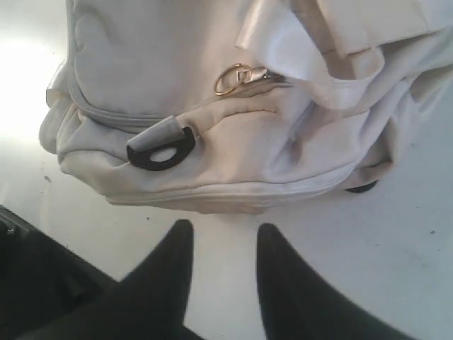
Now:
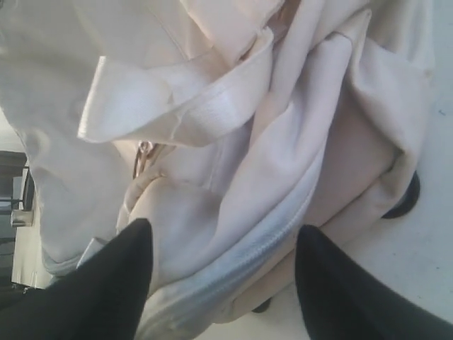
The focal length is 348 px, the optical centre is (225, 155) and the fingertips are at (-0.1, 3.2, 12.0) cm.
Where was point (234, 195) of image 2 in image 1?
[317, 146]
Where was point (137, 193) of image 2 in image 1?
[241, 110]
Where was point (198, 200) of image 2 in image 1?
[288, 138]
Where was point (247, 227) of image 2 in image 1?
[325, 170]
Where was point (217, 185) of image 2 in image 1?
[295, 132]
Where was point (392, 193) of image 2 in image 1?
[366, 179]
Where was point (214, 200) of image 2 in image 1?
[292, 142]
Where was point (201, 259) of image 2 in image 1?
[290, 177]
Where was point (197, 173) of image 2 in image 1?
[291, 119]
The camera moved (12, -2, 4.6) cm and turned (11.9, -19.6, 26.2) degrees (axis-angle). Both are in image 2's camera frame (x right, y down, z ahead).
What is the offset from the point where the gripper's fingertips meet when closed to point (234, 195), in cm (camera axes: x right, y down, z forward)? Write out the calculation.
Same point in image 1: (317, 146)
Lens distortion: small
With the camera's turn undone = (317, 146) rotated by (-11.9, 19.6, -26.2) degrees = (461, 144)
Disparity in x = 461 - 234 = 227 px
Pixels from centre = 461 - 225 = 236 px
Depth = (focal length * move right - pixels from centre * move ahead) / disparity = (348 * 12 - 236 * 4.6) / 227 = (4176 - 1085.6) / 227 = 3090.4 / 227 = 13.6 cm
Right of the camera = (x - centre x) * depth / focal length = (234 - 225) * 13.6 / 348 = 0.4 cm
Down from the camera = (y - centre y) * depth / focal length = (195 - 155) * 13.6 / 348 = 1.6 cm
From the fingertips = (right, down, depth) - fingertips = (0.4, 1.6, 13.6) - (-0.1, 3.2, 12.0) = (0.5, -1.6, 1.6) cm
Would closing now pinch that exact spot? no
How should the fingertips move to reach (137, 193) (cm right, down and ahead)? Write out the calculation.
Same point in image 1: (241, 110)
Lens distortion: small
With the camera's turn undone = (241, 110) rotated by (-11.9, 19.6, -26.2) degrees = (356, 149)
Disparity in x = 356 - 137 = 219 px
Pixels from centre = 356 - 225 = 131 px
Depth = (focal length * move right - pixels from centre * move ahead) / disparity = (348 * 12 - 131 * 4.6) / 219 = (4176 - 602.6) / 219 = 3573.4 / 219 = 16.3 cm
Right of the camera = (x - centre x) * depth / focal length = (137 - 225) * 16.3 / 348 = -4.1 cm
Down from the camera = (y - centre y) * depth / focal length = (193 - 155) * 16.3 / 348 = 1.8 cm
From the fingertips = (right, down, depth) - fingertips = (-4.1, 1.8, 16.3) - (-0.1, 3.2, 12.0) = (-4.0, -1.4, 4.3) cm
Would closing now pinch that exact spot? no
